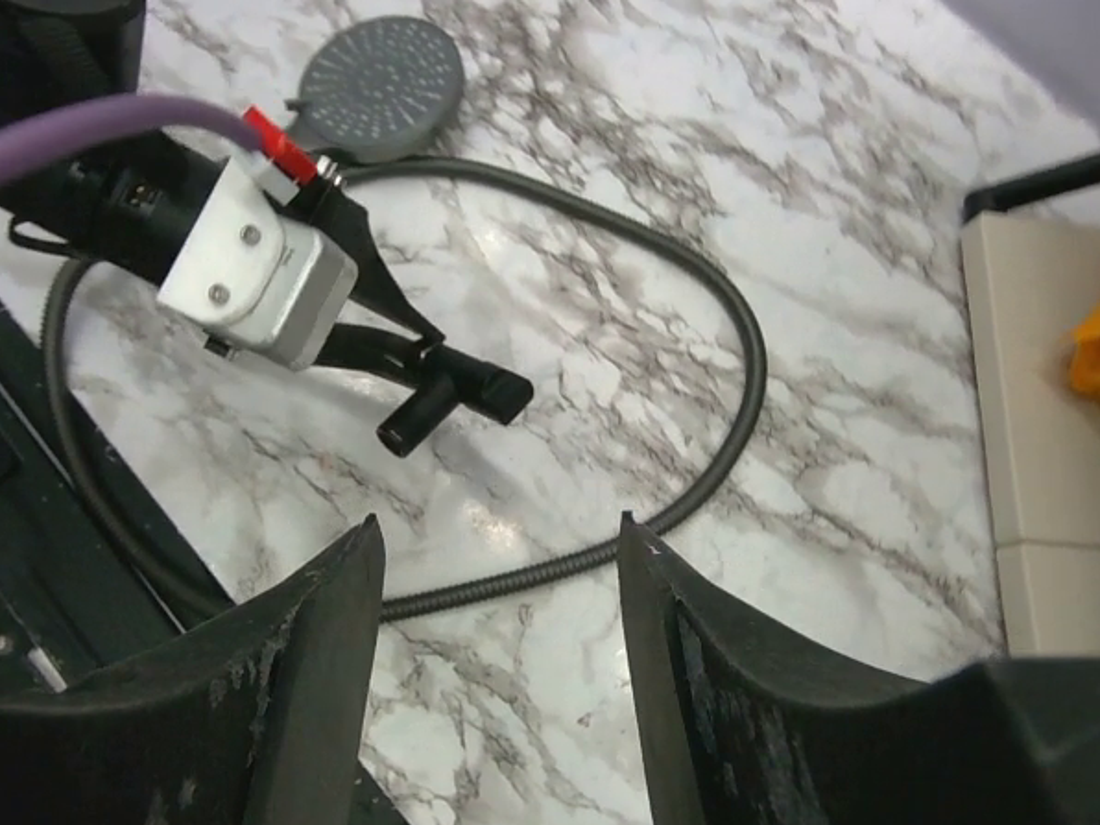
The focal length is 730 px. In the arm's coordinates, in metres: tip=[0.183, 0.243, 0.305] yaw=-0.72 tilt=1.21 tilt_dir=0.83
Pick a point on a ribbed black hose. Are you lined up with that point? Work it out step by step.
Ribbed black hose: at (174, 585)
Where the gripper would land if it went straight down: (495, 645)
Offset right in the picture ≈ -0.188 m
Offset up in the picture ≈ 0.034 m
Picture right, in the arm's axes = (cos(yaw), sin(yaw)) = (cos(-0.72), sin(-0.72)) = (0.752, -0.659)
Picture up, in the arm's axes = (-sin(yaw), cos(yaw)) = (0.659, 0.752)
Move = offset right · picture right + offset up · picture up = -0.188 · (0.752, -0.659) + 0.034 · (0.659, 0.752) = (-0.119, 0.149) m
Target = tip + move = (0.183, 0.243) + (-0.119, 0.149) = (0.064, 0.392) m
Distance to move = √((-0.119)² + 0.149²) = 0.191 m
Lined up (within 0.02 m)? 0.191 ≥ 0.02, so no
